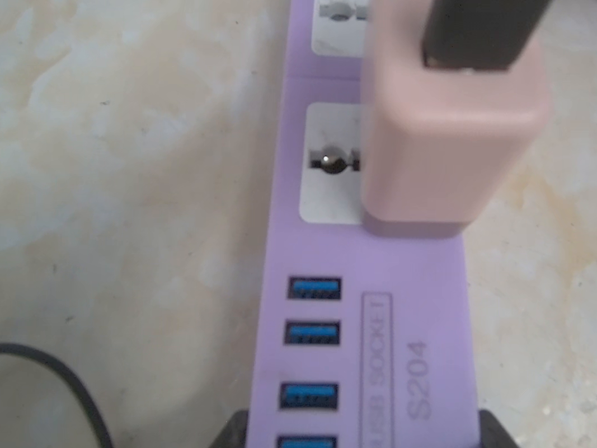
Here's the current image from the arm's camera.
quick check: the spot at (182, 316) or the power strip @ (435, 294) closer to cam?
power strip @ (435, 294)
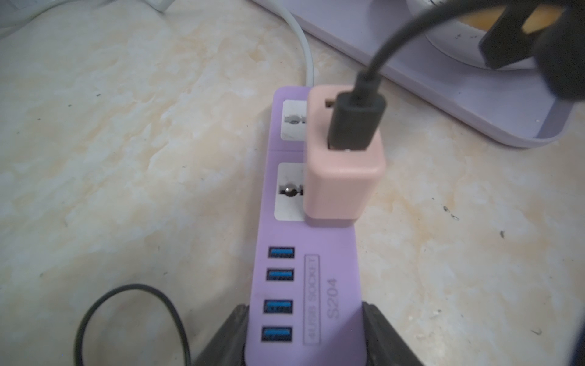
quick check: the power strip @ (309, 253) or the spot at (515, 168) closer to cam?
power strip @ (309, 253)
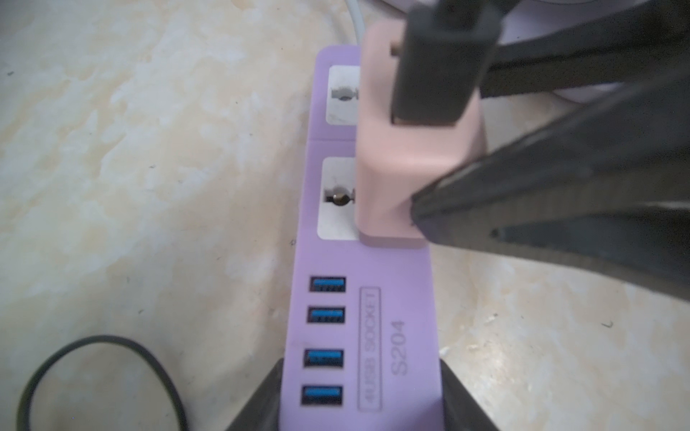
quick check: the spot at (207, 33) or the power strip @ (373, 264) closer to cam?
power strip @ (373, 264)
